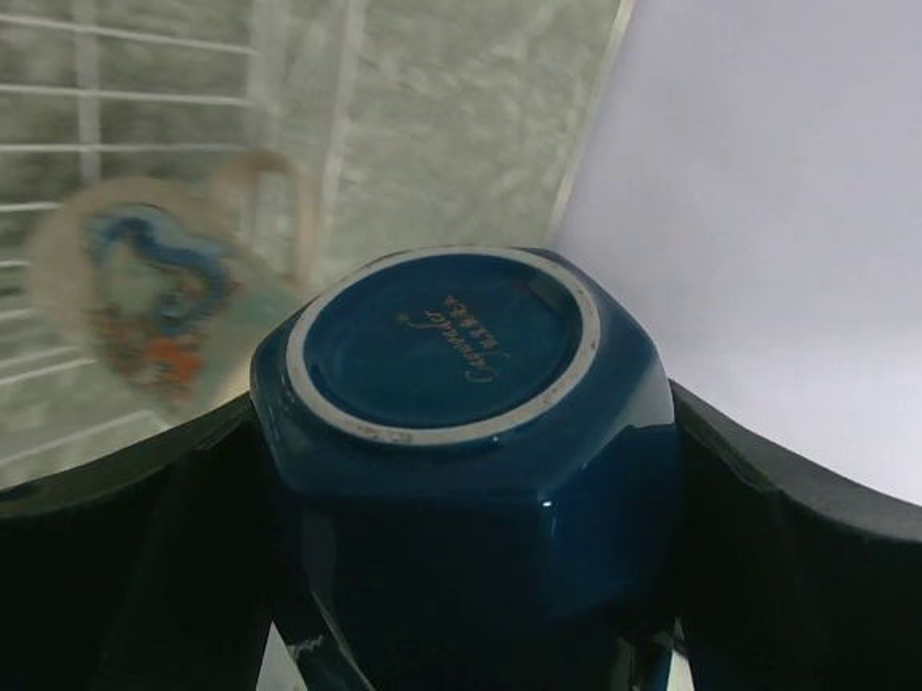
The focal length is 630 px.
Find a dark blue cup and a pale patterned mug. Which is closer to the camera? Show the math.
Dark blue cup: at (465, 410), depth: about 9.7 cm
Pale patterned mug: at (140, 274), depth: about 25.3 cm
Depths: 9.7 < 25.3
Closer: dark blue cup
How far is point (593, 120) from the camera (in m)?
0.772
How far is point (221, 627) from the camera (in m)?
0.099
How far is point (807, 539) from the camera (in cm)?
7.0
